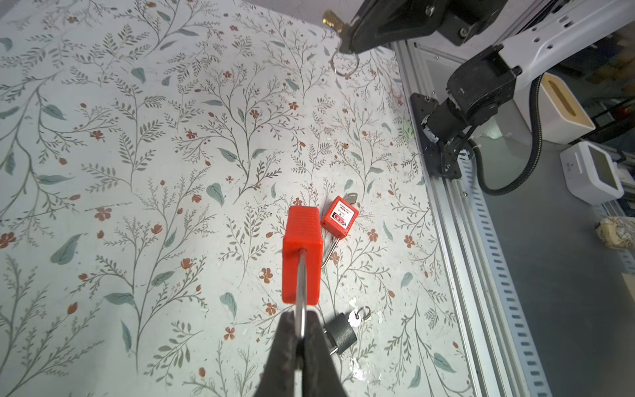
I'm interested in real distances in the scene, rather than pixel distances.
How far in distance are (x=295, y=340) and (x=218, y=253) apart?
8.71 inches

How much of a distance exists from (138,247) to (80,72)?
10.78 inches

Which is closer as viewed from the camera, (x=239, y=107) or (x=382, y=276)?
(x=382, y=276)

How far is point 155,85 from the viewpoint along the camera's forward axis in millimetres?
349

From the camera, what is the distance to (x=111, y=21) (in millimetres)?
380

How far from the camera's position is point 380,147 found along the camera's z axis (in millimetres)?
419

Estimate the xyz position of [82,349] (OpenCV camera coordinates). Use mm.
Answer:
(-203, 135, 209)

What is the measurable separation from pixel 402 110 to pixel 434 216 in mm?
232

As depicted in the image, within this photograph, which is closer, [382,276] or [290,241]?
[290,241]

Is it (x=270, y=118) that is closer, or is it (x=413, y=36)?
(x=413, y=36)

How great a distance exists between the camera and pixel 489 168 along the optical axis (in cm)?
47.2

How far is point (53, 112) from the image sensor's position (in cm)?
29.2

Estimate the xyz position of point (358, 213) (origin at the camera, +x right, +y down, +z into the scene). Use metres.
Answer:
(0.093, 0.025, 0.346)

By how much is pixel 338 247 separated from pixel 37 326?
1.060ft

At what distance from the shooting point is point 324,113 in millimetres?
417

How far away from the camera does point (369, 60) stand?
1.732 feet

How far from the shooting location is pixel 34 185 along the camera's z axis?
0.253m

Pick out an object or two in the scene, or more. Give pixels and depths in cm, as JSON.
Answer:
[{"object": "red padlock", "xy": [302, 254], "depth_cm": 10.6}]
